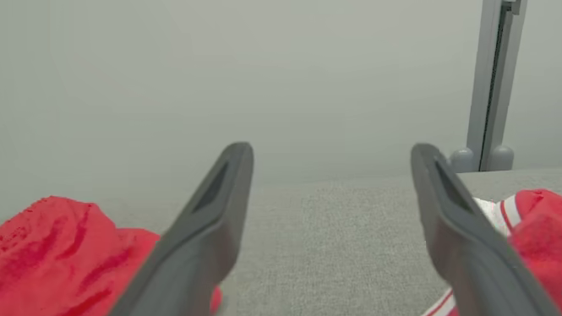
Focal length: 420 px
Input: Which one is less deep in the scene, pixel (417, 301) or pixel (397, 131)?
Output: pixel (417, 301)
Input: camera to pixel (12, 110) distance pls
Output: around 28.6 inches
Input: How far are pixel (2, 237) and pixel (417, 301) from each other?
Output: around 11.6 inches
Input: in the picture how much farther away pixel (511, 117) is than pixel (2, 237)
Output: around 12.8 inches
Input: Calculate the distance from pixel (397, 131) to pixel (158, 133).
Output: around 15.7 inches
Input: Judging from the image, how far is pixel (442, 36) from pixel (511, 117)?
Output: around 7.7 inches
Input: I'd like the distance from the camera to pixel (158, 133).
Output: around 28.5 inches
